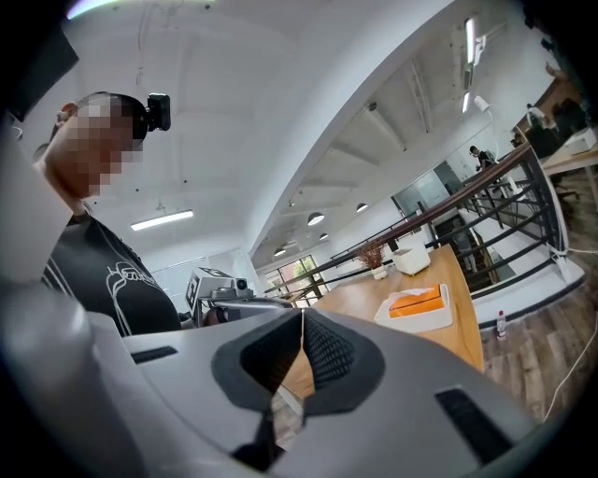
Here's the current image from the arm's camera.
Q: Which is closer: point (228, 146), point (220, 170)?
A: point (228, 146)
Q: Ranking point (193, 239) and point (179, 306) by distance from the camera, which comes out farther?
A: point (193, 239)
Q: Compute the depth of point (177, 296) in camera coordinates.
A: roughly 3.01 m
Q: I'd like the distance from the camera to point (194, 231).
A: roughly 3.81 m
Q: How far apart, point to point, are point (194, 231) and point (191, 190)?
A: roughly 1.28 m
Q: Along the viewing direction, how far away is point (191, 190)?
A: roughly 3.19 m
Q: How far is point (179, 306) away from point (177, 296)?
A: roughly 0.30 m
